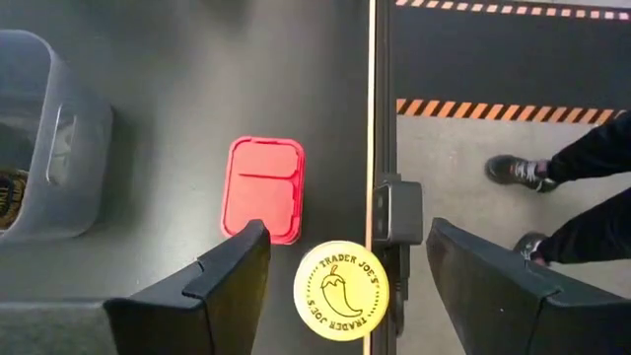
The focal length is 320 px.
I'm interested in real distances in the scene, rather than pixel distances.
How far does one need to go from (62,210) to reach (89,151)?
0.163 ft

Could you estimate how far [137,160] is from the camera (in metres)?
0.274

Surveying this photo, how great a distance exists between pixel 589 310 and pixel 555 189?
1371 mm

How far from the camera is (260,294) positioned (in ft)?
0.298

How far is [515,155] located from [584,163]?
0.744ft

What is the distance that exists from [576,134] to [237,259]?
152.4 centimetres

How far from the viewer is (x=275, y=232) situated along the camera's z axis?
7.41 inches

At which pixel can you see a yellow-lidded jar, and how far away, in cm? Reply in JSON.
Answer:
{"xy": [341, 290], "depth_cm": 15.8}

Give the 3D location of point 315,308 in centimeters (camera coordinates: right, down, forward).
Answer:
(-0.2, 6.3, 15.7)

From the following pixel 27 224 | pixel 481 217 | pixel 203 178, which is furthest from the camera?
pixel 481 217

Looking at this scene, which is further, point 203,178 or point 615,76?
point 615,76

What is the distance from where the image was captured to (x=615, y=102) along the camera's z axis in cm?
123.2

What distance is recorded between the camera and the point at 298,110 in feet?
0.955

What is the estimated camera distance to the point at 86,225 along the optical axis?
25.5 centimetres

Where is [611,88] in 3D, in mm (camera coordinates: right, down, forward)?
(1153, -364, 1241)

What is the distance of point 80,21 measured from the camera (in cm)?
29.7

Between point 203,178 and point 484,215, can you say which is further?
point 484,215

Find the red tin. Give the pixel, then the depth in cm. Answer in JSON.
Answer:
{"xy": [263, 187], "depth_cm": 19.3}

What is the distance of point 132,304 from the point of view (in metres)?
0.039
